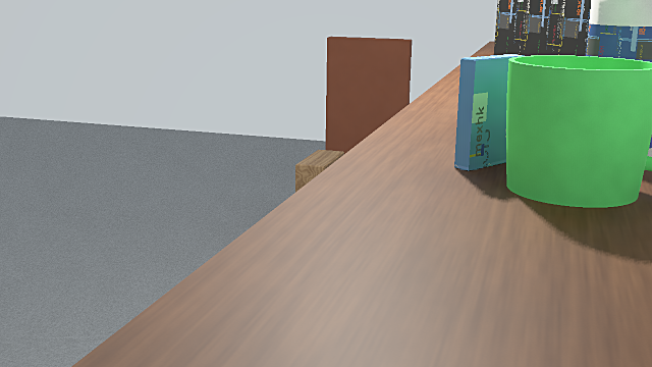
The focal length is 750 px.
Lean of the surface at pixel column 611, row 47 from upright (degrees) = 0
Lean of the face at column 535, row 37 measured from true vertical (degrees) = 0
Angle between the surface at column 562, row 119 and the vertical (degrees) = 3
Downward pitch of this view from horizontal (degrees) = 15
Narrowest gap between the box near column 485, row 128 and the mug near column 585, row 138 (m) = 0.028
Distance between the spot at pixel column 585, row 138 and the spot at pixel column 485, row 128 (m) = 0.114
